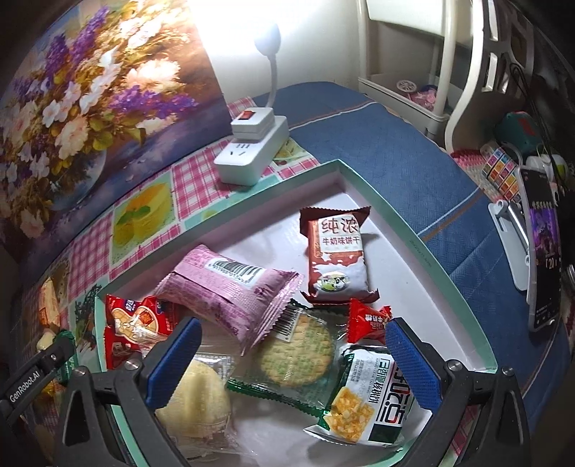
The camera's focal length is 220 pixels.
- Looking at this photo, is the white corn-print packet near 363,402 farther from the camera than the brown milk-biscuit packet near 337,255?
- No.
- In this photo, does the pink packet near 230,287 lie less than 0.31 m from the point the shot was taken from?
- Yes.
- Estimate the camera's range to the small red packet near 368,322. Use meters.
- 0.129 m.
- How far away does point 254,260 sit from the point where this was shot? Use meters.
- 0.185 m.
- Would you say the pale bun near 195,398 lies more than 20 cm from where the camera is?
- No.
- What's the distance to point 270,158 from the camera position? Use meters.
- 0.239 m.
